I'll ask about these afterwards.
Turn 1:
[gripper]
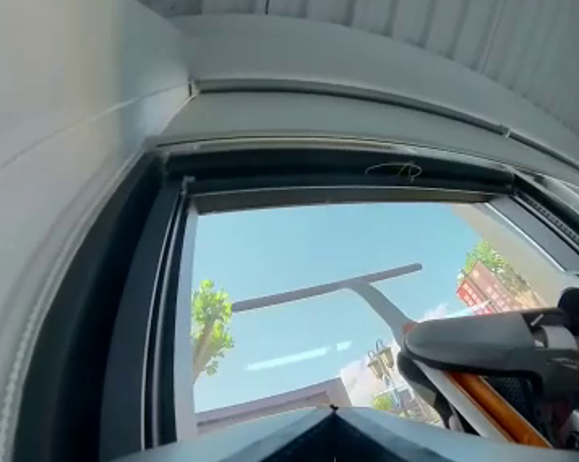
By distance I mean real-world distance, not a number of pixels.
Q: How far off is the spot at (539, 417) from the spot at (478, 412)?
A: about 4.3 cm
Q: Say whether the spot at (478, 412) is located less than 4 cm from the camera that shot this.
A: no
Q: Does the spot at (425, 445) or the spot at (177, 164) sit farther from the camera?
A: the spot at (177, 164)
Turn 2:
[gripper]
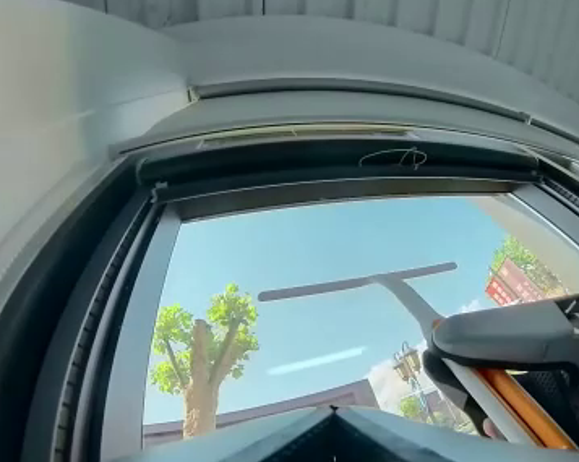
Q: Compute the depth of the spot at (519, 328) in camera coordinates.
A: about 7.5 cm
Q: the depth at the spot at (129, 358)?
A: about 17.0 cm
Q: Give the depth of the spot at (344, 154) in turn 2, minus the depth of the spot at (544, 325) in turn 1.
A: 26.6 cm
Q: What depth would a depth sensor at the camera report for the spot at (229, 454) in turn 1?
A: about 5.6 cm
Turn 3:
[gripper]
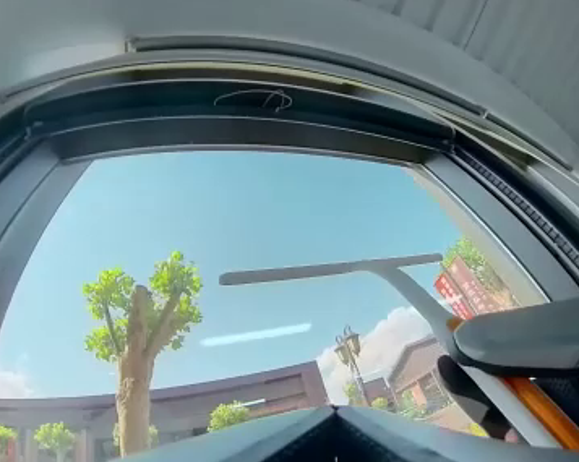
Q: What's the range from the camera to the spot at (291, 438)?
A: about 6.4 cm
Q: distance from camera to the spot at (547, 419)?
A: about 4.5 cm
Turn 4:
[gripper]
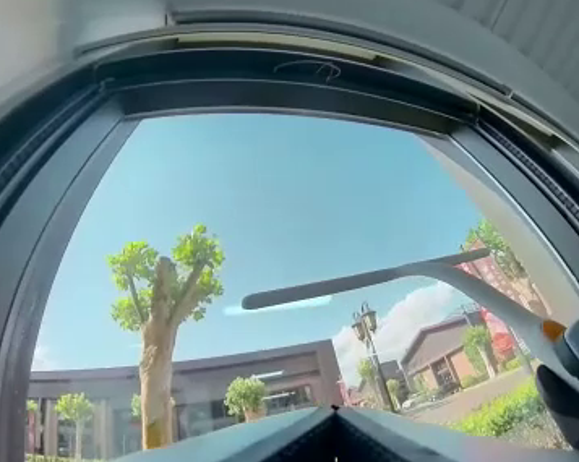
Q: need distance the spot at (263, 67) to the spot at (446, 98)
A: about 39.0 cm
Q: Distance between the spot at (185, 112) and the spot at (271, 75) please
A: about 19.2 cm
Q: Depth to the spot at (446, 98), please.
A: about 46.9 cm
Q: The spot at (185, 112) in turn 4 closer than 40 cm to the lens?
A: no
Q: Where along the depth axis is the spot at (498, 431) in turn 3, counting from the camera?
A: about 6.8 cm
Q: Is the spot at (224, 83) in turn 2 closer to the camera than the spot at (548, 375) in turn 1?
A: no
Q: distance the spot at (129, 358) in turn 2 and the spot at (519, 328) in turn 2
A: about 26.3 cm
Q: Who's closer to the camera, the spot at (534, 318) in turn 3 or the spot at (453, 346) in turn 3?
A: the spot at (534, 318) in turn 3
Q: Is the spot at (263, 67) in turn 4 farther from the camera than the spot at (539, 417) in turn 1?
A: yes
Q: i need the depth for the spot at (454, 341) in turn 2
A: about 9.5 cm
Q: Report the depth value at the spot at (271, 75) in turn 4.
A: about 40.3 cm
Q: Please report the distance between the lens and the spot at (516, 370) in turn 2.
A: about 7.0 cm
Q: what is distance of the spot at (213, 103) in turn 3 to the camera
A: about 35.1 cm
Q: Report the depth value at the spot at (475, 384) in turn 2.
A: about 8.0 cm
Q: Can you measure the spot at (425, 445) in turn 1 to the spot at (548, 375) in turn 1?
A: about 9.7 cm
